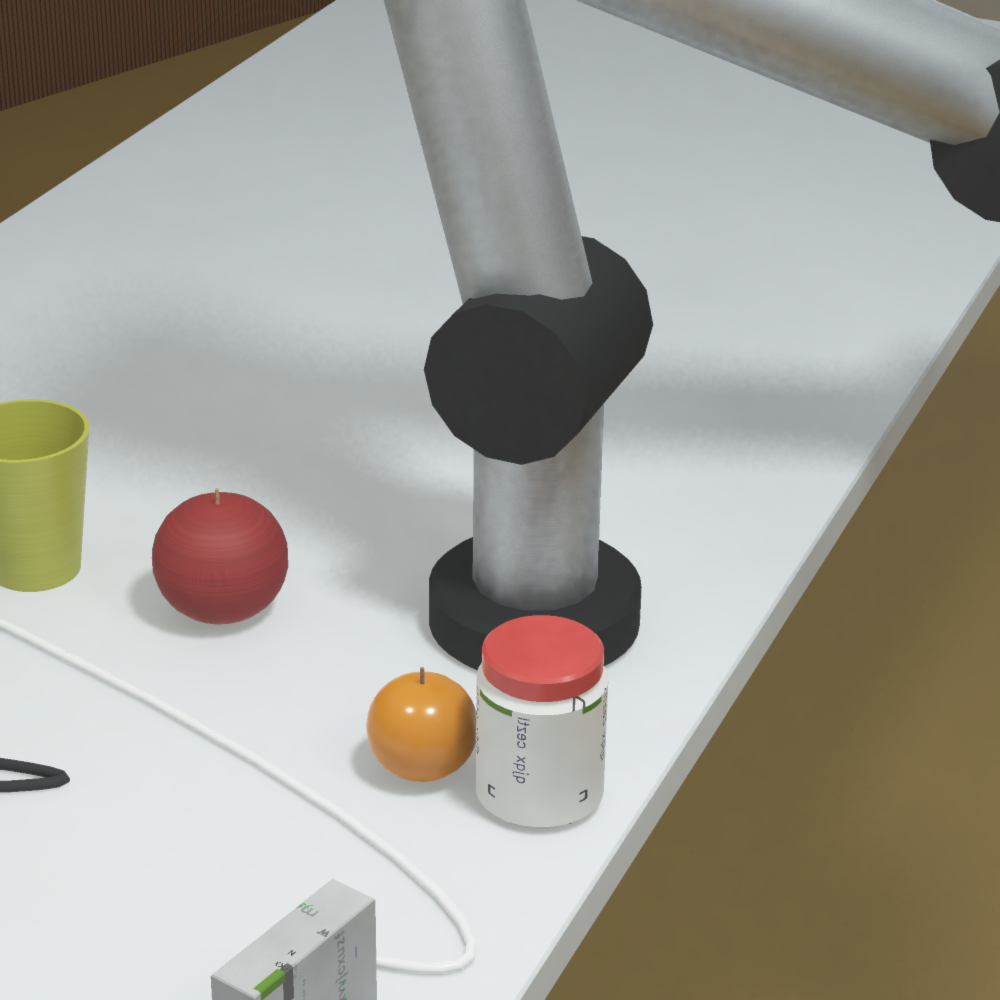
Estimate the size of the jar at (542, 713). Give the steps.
Physical size ≈ 11.5 cm
Edge pixels: (542, 615), (542, 828)
Apparent size = 828 - 615 = 213 px
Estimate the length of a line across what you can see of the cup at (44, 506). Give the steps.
Physical size ≈ 11.9 cm
Edge pixels: (44, 590), (45, 400)
Apparent size = √((45 - 44)² + (590 - 400)²) = 190 px
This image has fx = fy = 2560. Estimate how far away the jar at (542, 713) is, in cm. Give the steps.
Depth = focal length · physical size / apparent size = 2560 · 11.5 / 213 = 138.2 cm
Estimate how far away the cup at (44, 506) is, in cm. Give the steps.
Depth = focal length · physical size / apparent size = 2560 · 11.9 / 190 = 160.3 cm
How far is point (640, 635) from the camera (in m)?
1.567
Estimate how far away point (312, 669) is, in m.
1.530
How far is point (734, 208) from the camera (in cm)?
212.8
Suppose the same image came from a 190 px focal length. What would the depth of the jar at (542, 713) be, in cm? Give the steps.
Depth = focal length · physical size / apparent size = 190 · 11.5 / 213 = 10.3 cm
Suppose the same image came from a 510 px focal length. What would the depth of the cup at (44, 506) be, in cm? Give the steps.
Depth = focal length · physical size / apparent size = 510 · 11.9 / 190 = 31.9 cm
